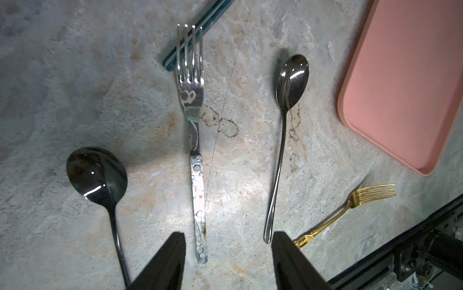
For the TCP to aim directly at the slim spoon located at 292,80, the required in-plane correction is 6.5 centimetres right and 6.9 centimetres up.
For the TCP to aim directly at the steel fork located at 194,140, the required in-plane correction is 3.5 centimetres left and 2.1 centimetres up.
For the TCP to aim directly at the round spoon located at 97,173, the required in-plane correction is 10.0 centimetres left and 1.5 centimetres up.
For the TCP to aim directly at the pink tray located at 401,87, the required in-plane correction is 27.1 centimetres right and 5.0 centimetres up.
